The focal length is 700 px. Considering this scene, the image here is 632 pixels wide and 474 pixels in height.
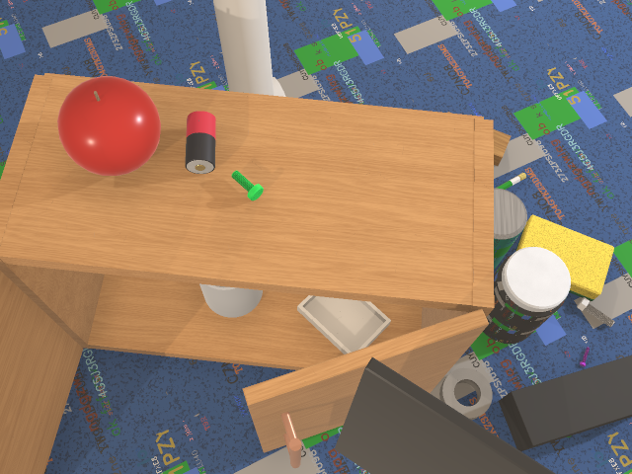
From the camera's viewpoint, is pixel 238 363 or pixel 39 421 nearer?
pixel 39 421

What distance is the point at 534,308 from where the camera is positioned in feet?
2.47

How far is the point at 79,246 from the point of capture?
59.2 cm

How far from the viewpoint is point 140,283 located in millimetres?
874

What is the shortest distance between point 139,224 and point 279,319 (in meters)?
0.30

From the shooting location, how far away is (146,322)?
854 millimetres

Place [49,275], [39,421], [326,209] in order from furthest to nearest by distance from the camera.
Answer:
[39,421] → [49,275] → [326,209]

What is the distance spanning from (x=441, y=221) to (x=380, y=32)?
54.7cm

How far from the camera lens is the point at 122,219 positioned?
60.3 cm

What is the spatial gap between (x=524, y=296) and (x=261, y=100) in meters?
0.35

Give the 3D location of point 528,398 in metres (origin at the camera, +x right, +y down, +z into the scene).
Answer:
(0.240, 0.182, 0.789)

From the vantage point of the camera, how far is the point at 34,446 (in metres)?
0.75

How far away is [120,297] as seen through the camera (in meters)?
0.87

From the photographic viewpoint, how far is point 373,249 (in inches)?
23.54

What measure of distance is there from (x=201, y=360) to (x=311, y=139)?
0.35 meters

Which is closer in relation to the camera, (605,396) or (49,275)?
(49,275)

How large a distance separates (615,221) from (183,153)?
615 millimetres

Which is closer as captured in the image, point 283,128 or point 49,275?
point 283,128

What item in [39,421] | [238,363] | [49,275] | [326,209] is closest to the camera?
[326,209]

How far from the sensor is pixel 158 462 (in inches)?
31.68

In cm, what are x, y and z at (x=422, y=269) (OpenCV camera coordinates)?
(9.0, 2.7, 59.2)

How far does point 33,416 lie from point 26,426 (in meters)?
0.01

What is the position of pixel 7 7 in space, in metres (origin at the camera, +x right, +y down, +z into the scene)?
(-0.472, -0.351, 1.069)
